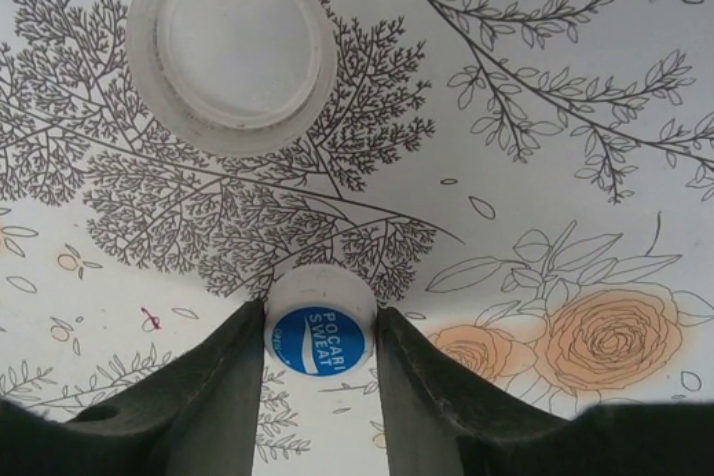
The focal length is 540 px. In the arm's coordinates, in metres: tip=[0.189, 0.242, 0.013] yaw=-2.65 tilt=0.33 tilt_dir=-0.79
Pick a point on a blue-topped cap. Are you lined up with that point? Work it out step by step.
Blue-topped cap: at (319, 337)
Where the gripper would land: (319, 317)
Gap right in the image ≈ 0.001 m
Gap up in the image ≈ 0.002 m
Image right, in the arm's axes = (cos(yaw), sin(yaw)) = (cos(-2.65), sin(-2.65)) = (-0.882, -0.472)
Image up, in the arm's axes = (-sin(yaw), cos(yaw)) = (0.472, -0.882)
Move = gap right × image right + gap up × image up = 0.001 × (-0.882, -0.472) + 0.002 × (0.472, -0.882) = (0.000, -0.002) m
New position = tip + move = (0.189, 0.242) + (0.000, -0.002) = (0.189, 0.240) m
Distance to move = √(0.000² + (-0.002)²) = 0.002 m
Lined up (within 0.02 m)? 0.002 < 0.02, so yes
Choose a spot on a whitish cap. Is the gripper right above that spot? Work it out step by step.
Whitish cap: at (230, 54)
Where the gripper would land: (319, 317)
Gap right in the image ≈ -0.020 m
Gap up in the image ≈ 0.069 m
Image right, in the arm's axes = (cos(yaw), sin(yaw)) = (cos(-2.65), sin(-2.65)) = (-0.882, -0.472)
Image up, in the arm's axes = (-sin(yaw), cos(yaw)) = (0.472, -0.882)
Move = gap right × image right + gap up × image up = -0.020 × (-0.882, -0.472) + 0.069 × (0.472, -0.882) = (0.050, -0.051) m
New position = tip + move = (0.189, 0.242) + (0.050, -0.051) = (0.239, 0.191) m
Distance to move = √(0.050² + (-0.051)²) = 0.071 m
Lined up (within 0.02 m)? 0.071 ≥ 0.02, so no
